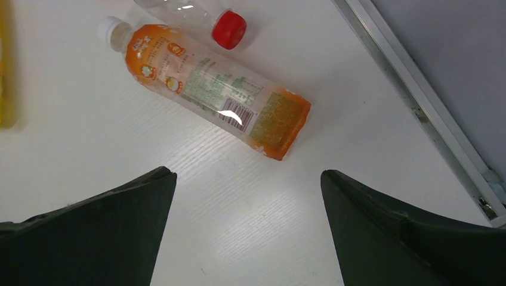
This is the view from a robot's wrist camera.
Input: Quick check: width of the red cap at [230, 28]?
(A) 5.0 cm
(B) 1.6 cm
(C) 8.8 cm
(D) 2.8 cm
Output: (D)
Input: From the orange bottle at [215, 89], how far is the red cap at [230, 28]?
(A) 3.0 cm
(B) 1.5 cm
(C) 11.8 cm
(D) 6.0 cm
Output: (D)
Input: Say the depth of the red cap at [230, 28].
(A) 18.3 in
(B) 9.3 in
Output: (B)
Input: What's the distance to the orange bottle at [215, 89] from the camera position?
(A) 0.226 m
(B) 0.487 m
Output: (A)
